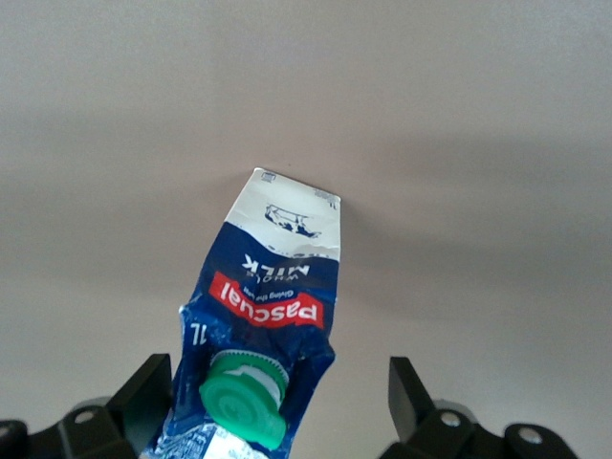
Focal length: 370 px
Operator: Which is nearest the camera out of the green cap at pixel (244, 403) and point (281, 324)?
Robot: The green cap at pixel (244, 403) sits closer.
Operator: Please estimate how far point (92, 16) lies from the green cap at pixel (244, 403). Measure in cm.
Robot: approx 28.1 centimetres
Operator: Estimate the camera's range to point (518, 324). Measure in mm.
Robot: 347 millimetres or so.
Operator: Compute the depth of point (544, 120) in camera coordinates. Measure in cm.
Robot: That's 27.0 centimetres.
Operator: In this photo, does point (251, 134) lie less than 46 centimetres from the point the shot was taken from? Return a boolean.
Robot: true
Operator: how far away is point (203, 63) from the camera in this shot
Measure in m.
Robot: 0.268 metres from the camera.
